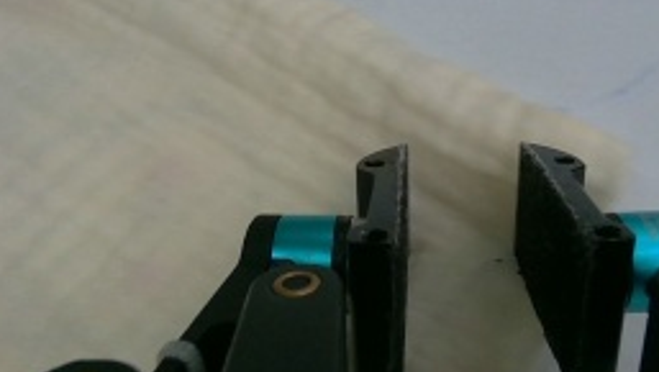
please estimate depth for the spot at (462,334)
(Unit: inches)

4.0

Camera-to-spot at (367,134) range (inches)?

4.7

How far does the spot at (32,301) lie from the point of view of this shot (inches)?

4.6

